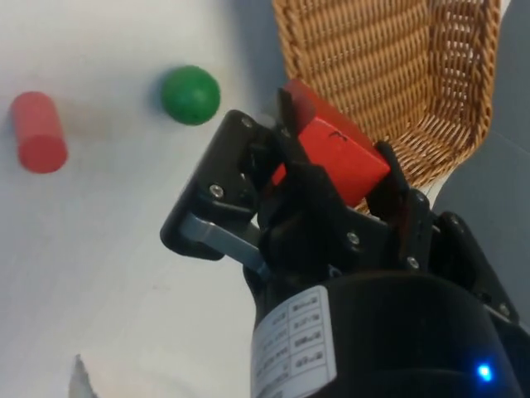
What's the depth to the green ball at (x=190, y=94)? The green ball at (x=190, y=94) appears at a camera distance of 36.1 cm.
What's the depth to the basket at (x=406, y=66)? The basket at (x=406, y=66) appears at a camera distance of 46.6 cm.
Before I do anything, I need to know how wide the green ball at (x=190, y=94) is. A gripper closing on the green ball at (x=190, y=94) needs an opening of about 4.3 cm.
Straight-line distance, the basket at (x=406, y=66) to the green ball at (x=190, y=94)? As the crow flies, the basket at (x=406, y=66) to the green ball at (x=190, y=94) is 21.6 cm.
